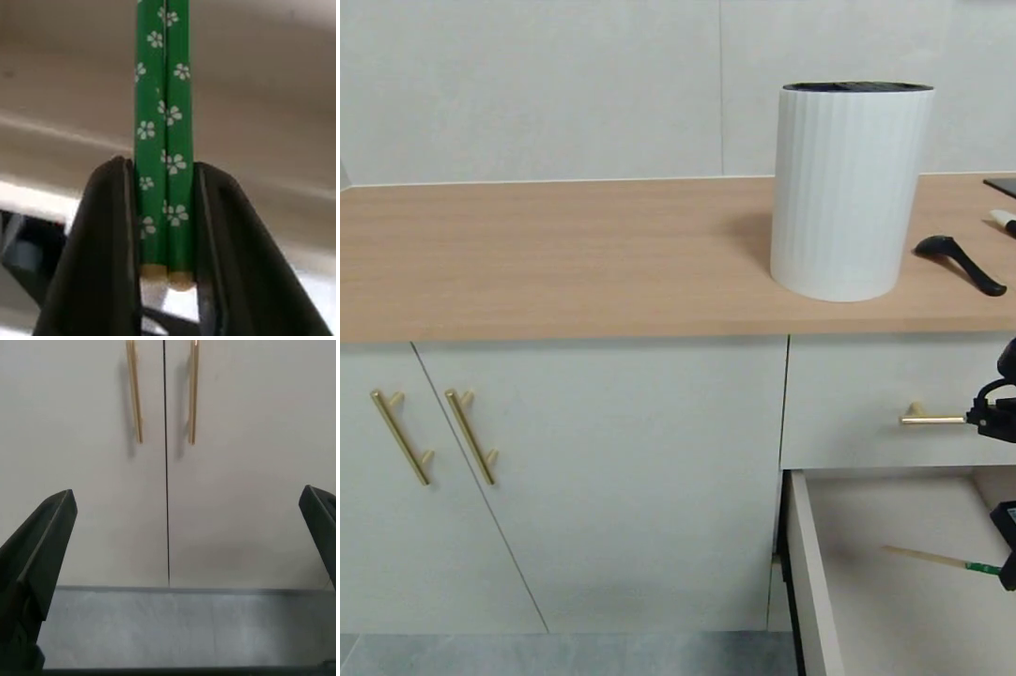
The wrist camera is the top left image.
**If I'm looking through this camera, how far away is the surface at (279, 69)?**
Roughly 42.0 cm.

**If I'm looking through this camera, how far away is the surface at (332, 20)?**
Roughly 40.7 cm.

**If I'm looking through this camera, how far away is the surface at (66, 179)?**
Roughly 27.8 cm.

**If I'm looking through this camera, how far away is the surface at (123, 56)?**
Roughly 41.5 cm.

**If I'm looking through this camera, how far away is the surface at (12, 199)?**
Roughly 27.2 cm.

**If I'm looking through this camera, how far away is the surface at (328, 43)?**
Roughly 41.3 cm.

